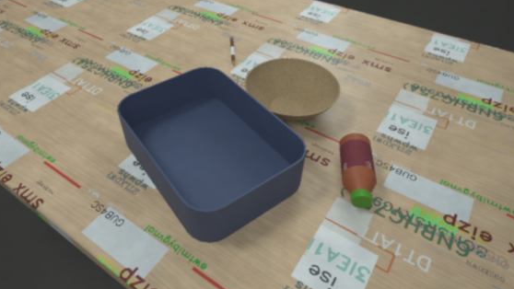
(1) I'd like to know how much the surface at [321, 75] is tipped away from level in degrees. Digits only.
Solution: 57
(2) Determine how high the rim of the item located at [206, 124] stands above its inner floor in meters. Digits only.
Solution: 0.08
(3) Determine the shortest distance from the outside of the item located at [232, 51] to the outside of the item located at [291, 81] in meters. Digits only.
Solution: 0.11
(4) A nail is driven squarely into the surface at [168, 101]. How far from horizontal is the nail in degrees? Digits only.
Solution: 0
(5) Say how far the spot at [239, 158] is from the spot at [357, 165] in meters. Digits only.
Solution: 0.20
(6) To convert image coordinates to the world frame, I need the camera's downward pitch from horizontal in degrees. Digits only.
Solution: 46
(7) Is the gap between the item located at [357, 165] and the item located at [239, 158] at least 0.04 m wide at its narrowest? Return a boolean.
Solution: true
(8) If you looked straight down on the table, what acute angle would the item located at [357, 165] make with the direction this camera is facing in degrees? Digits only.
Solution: 4
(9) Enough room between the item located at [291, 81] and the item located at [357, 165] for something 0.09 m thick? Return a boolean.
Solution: false
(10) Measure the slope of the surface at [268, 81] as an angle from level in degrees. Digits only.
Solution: 46
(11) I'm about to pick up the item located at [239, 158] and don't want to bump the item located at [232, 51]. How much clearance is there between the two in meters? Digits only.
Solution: 0.12
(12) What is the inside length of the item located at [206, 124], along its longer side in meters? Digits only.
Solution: 0.29
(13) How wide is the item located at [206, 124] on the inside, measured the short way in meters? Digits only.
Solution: 0.21
